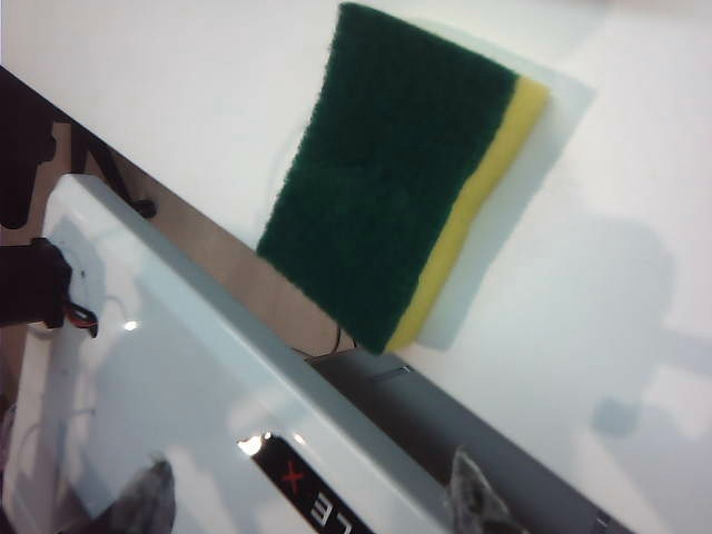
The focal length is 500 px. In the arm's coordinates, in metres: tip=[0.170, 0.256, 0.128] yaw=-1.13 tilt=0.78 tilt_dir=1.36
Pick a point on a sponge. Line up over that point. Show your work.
Sponge: at (418, 125)
Spot straight below the gripper: (522, 351)
Gap right in the picture ≈ -0.027 m
Gap up in the picture ≈ 0.075 m
Picture right, in the arm's axes = (cos(yaw), sin(yaw)) = (cos(-1.13), sin(-1.13)) = (0.427, -0.904)
Picture up, in the arm's axes = (-sin(yaw), cos(yaw)) = (0.904, 0.427)
Move = gap right · picture right + gap up · picture up = -0.027 · (0.427, -0.904) + 0.075 · (0.904, 0.427) = (0.056, 0.056) m
Goal = tip + move = (0.170, 0.256) + (0.056, 0.056) = (0.226, 0.312) m
Length of the move = √(0.056² + 0.056²) = 0.079 m
Lined up to begin with (within 0.02 m)? 0.079 ≥ 0.02, so no
